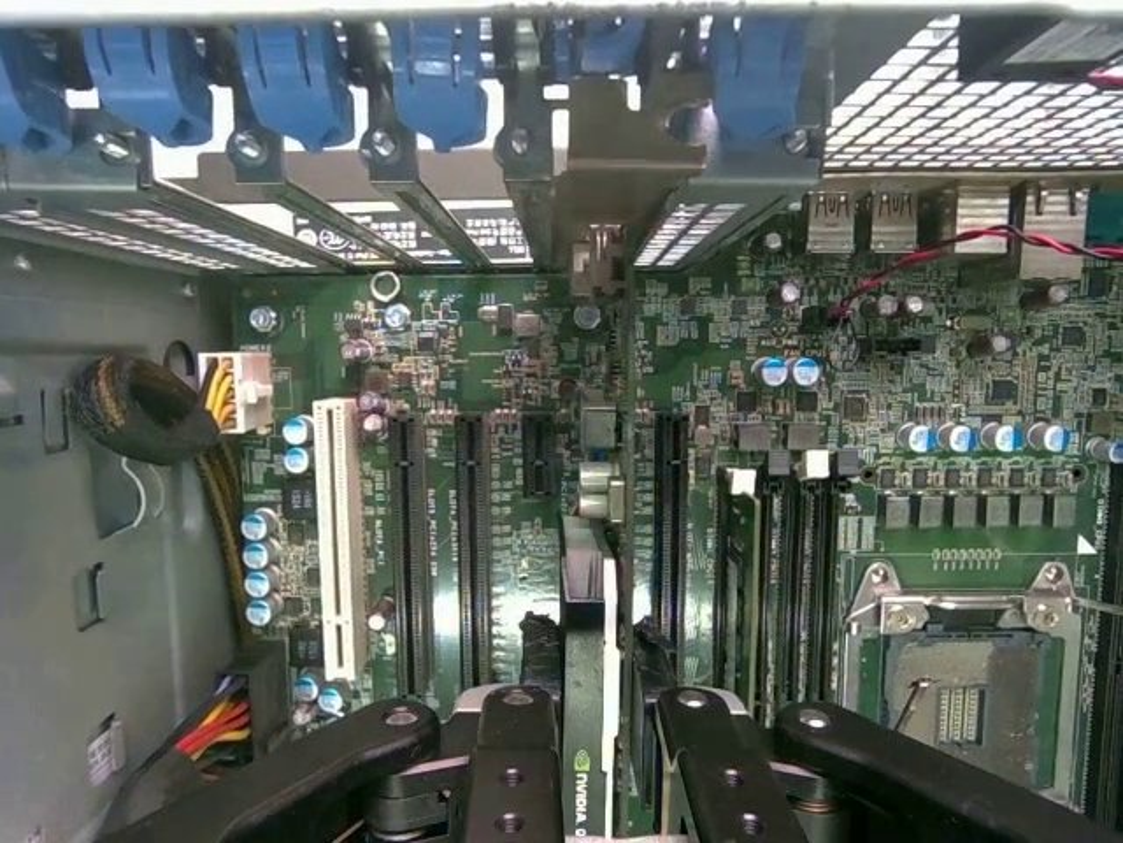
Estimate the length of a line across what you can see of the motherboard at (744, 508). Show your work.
Actual size ≈ 27.3 cm
Edges: (244, 471), (1105, 535)
Size in pixels = sqrt((1105 - 244)^2 + (535 - 471)^2) = 863 px
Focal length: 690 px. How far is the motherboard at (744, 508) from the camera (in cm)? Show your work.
Depth = focal length * actual size / size in pixels = 690 * 27.3 / 863 = 21.8 cm
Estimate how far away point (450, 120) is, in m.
0.094
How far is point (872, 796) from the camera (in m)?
0.090
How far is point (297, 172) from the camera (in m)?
0.107
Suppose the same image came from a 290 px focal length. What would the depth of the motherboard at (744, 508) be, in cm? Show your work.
Depth = focal length * actual size / size in pixels = 290 * 27.3 / 863 = 9.2 cm
